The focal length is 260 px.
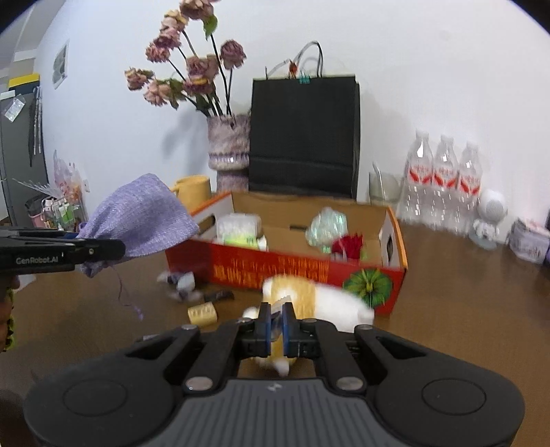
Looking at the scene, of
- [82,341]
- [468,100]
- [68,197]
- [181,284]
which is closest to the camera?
[82,341]

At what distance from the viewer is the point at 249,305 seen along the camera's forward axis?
312 millimetres

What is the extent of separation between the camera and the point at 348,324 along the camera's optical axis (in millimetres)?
224

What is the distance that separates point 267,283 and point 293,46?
0.624 m

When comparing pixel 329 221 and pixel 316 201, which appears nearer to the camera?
pixel 329 221

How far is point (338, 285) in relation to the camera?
27.9 centimetres

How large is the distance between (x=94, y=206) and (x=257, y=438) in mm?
1775

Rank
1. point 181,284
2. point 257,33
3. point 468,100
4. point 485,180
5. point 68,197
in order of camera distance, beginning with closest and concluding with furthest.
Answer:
point 181,284
point 468,100
point 485,180
point 257,33
point 68,197

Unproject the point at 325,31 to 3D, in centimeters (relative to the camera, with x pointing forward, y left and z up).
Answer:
(46.7, -12.4, 54.9)

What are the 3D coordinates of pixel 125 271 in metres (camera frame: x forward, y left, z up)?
(0.380, 0.256, -0.041)

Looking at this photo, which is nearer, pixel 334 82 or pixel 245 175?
pixel 334 82

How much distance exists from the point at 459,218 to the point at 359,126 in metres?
0.321

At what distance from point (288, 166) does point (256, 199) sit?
4.78 inches

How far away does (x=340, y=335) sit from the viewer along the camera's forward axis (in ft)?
0.299

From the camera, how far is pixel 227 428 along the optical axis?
4.1 centimetres

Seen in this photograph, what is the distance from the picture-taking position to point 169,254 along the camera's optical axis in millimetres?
350

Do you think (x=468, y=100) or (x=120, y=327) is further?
(x=468, y=100)

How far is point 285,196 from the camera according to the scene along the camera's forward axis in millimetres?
495

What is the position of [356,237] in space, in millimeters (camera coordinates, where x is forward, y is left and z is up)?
(364, -119, 15)

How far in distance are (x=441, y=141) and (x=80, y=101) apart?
180.4cm

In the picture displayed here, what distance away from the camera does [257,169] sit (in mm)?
598

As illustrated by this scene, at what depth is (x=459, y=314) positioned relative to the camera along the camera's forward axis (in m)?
0.275

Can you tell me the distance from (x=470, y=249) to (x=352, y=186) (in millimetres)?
304
